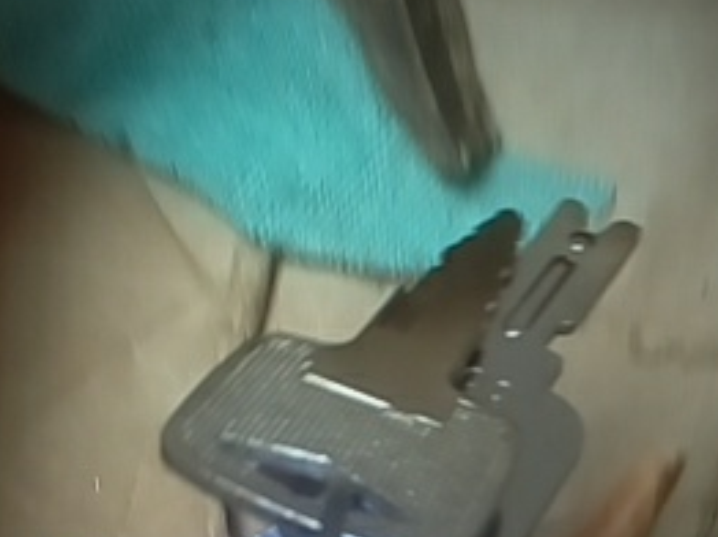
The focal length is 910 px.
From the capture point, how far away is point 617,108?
18.4 centimetres

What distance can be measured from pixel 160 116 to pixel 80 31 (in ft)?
0.07

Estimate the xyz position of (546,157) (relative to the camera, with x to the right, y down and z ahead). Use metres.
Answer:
(0.037, -0.022, 0.186)

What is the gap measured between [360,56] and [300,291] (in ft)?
0.16

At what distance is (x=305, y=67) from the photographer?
182 mm

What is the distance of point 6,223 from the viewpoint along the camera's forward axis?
20.5 centimetres

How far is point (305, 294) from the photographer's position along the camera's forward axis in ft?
0.64

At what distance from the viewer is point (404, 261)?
0.18 m

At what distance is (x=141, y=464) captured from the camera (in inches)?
7.69

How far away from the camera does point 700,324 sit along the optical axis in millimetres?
181

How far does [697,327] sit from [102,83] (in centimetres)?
13.0

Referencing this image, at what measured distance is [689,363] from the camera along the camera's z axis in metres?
0.18

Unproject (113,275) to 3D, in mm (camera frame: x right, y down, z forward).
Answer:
(-55, 1, 200)

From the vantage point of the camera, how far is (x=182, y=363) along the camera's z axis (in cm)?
19.5

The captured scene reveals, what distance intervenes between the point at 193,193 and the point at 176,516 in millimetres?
71

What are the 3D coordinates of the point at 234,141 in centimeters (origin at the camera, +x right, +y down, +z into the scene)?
(-2.5, -2.6, 18.6)

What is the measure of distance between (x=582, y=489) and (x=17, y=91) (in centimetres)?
14.7

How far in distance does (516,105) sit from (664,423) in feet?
0.23
